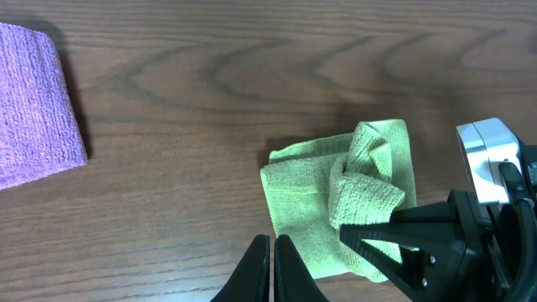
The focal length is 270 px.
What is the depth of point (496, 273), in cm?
15.3
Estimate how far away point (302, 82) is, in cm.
30.9
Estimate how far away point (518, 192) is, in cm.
14.1
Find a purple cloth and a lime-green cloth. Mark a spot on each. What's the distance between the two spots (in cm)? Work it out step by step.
Purple cloth: at (42, 146), depth ≈ 23.1 cm
Lime-green cloth: at (338, 179), depth ≈ 21.7 cm
Difference across the image ≈ 25.0 cm
Depth difference = 23.1 - 21.7 = 1.4 cm
Total distance = √(difference across the image² + depth difference²) = √(25.0² + 1.4²) = 25.0 cm
